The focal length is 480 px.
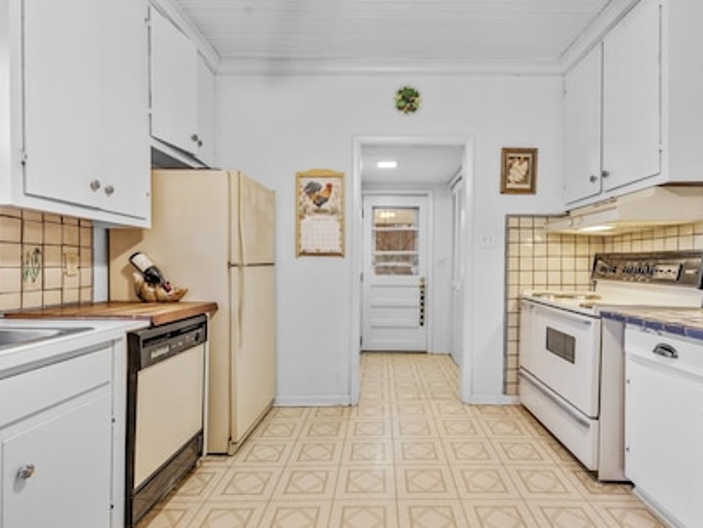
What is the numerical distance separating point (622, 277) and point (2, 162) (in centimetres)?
304

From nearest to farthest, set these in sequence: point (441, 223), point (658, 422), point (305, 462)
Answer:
1. point (658, 422)
2. point (305, 462)
3. point (441, 223)

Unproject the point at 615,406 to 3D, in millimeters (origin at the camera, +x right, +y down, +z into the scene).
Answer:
(1266, 684, 2161)

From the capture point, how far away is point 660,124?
7.20ft

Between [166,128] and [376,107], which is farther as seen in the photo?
[376,107]

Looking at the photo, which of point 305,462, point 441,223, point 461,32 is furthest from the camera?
point 441,223

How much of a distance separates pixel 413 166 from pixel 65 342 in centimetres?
374

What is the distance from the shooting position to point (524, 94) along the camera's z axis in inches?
133

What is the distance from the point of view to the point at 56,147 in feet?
5.70

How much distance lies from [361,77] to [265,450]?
253cm

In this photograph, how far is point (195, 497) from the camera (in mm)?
2109

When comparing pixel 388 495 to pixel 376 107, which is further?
pixel 376 107

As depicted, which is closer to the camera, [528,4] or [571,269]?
[528,4]

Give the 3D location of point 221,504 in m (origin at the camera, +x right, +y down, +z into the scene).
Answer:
(-0.55, 1.04, 2.04)

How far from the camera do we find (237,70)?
3.43m

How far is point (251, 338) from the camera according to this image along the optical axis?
2791 millimetres

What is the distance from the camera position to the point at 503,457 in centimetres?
245

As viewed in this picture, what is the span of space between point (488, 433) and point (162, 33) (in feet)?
9.36

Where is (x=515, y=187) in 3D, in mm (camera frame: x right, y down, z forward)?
(1187, -541, 3366)

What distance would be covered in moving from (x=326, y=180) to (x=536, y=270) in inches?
64.6

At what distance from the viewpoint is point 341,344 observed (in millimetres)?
3370

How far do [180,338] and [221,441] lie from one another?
733 mm

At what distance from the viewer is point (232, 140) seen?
3.45m
